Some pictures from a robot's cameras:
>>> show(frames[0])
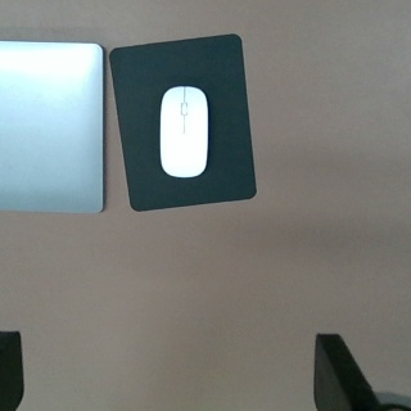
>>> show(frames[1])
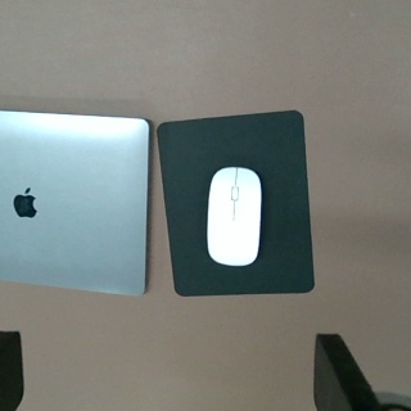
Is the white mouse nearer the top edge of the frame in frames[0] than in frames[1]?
yes
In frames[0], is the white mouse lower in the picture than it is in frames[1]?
no
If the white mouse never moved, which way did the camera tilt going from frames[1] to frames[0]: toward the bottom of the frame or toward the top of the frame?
toward the bottom of the frame
